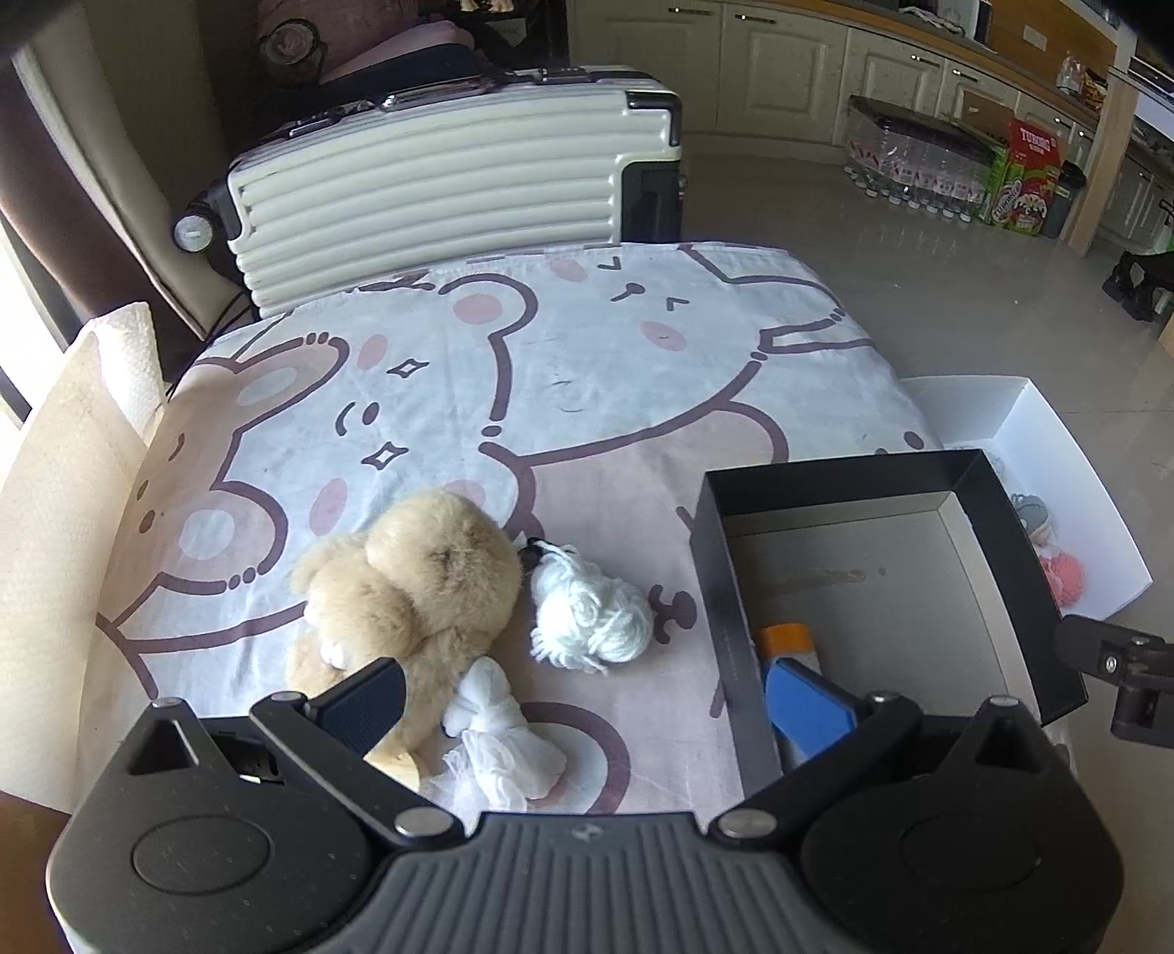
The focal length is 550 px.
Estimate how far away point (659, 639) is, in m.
0.305
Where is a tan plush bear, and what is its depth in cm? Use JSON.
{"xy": [411, 587], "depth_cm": 25.0}
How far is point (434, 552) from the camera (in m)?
0.257
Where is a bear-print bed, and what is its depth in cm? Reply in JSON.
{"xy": [513, 381], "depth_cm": 42.2}
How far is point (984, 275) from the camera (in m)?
0.889
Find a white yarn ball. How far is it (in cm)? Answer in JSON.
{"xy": [591, 616], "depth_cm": 26.4}
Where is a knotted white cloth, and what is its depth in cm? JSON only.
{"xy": [502, 741], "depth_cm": 24.4}
